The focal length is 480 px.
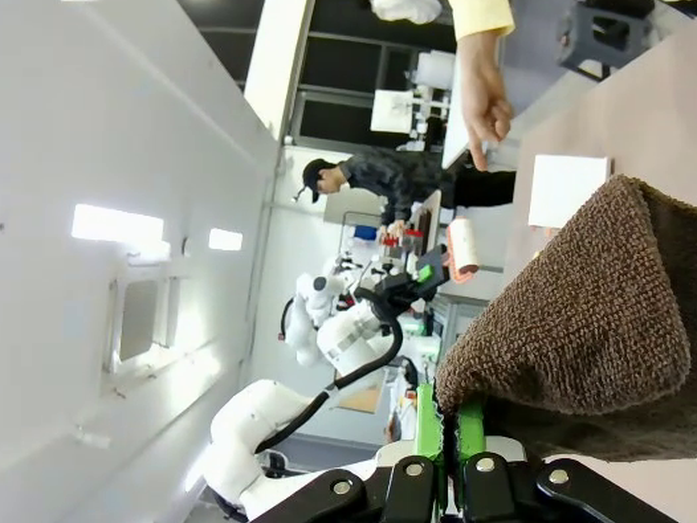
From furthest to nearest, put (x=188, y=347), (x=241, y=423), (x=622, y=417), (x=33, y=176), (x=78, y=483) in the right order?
(x=188, y=347) > (x=78, y=483) > (x=33, y=176) > (x=241, y=423) > (x=622, y=417)

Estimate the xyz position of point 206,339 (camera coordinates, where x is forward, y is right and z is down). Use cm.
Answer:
(407.1, -124.6, 67.9)

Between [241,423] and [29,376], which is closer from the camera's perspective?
[241,423]

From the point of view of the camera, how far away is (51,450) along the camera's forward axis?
6.322 ft

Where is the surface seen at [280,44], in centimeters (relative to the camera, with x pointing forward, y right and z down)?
(535.0, -81.5, -259.3)

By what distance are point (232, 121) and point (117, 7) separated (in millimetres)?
2094

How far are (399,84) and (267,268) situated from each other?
2715 mm

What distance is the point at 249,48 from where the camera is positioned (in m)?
5.36

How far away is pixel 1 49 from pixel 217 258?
2967mm

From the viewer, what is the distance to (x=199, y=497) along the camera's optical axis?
3974mm

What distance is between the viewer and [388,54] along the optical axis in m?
5.52

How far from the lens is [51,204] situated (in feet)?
6.14

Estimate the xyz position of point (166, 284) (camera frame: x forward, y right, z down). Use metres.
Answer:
(3.212, -1.270, 0.153)

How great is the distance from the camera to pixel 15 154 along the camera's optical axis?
1576mm

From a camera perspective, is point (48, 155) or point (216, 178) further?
point (216, 178)

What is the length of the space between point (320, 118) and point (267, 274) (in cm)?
199.7

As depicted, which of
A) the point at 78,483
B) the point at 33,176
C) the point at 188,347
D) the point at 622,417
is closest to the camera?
the point at 622,417

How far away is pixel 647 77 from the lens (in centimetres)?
50.6

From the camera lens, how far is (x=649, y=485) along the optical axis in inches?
15.40

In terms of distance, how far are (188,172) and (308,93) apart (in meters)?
2.78

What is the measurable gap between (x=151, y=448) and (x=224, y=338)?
62.61 inches

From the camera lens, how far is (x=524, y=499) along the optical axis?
0.289ft

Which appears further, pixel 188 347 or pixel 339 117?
pixel 339 117
